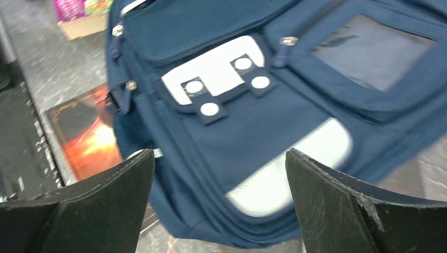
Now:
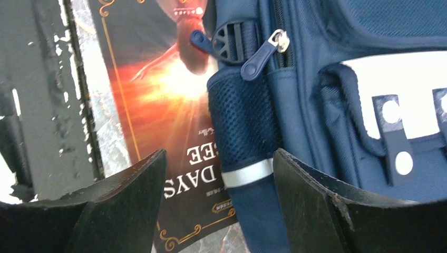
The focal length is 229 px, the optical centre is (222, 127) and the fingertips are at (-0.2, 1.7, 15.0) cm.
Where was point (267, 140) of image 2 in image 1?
[147, 139]
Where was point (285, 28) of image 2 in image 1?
[134, 77]
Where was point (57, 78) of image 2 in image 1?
[40, 163]
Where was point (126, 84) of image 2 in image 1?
[72, 149]
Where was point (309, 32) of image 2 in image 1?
[144, 73]
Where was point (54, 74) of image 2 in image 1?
[38, 161]
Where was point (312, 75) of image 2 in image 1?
[152, 91]
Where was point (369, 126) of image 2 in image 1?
[179, 99]
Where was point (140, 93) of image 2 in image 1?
[82, 150]
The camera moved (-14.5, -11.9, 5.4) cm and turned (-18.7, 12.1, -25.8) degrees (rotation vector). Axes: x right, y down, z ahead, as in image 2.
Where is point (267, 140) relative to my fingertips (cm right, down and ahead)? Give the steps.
In image 1: (147, 139)
Lens distortion: small
With the camera's turn undone = (147, 139) rotated by (18.7, -12.1, 25.8) degrees = (104, 10)
Shift in x = 104 - 267 = -163 px
Pixels from centre = 104 - 222 = -118 px
Depth = (focal length × move right - pixels from centre × move ahead) / shift = (229 × (-14.5) - (-118) × 5.4) / (-163) = (-3320.5 - (-637.2)) / (-163) = -2683.3 / (-163) = 16.5 cm
Right of the camera = (x - centre x) × depth / focal length = (267 - 222) × 16.5 / 229 = 3.2 cm
Down from the camera = (y - centre y) × depth / focal length = (140 - 127) × 16.5 / 229 = 0.9 cm
From the fingertips = (right, down, depth) - fingertips = (3.2, 0.9, 16.5) - (-0.2, 1.7, 15.0) = (3.4, -0.8, 1.5) cm
Between the fingers? maybe
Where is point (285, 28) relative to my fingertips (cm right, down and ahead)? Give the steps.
In image 1: (134, 77)
Lens distortion: small
With the camera's turn undone = (134, 77) rotated by (18.7, -12.1, 25.8) degrees = (113, -79)
Shift in x = 113 - 285 = -172 px
Pixels from centre = 113 - 222 = -109 px
Depth = (focal length × move right - pixels from centre × move ahead) / shift = (229 × (-14.5) - (-109) × 5.4) / (-172) = (-3320.5 - (-588.6)) / (-172) = -2731.9 / (-172) = 15.9 cm
Right of the camera = (x - centre x) × depth / focal length = (285 - 222) × 15.9 / 229 = 4.4 cm
Down from the camera = (y - centre y) × depth / focal length = (28 - 127) × 15.9 / 229 = -6.9 cm
From the fingertips = (right, down, depth) - fingertips = (4.4, -6.9, 15.9) - (-0.2, 1.7, 15.0) = (4.6, -8.6, 0.9) cm
Between the fingers? no
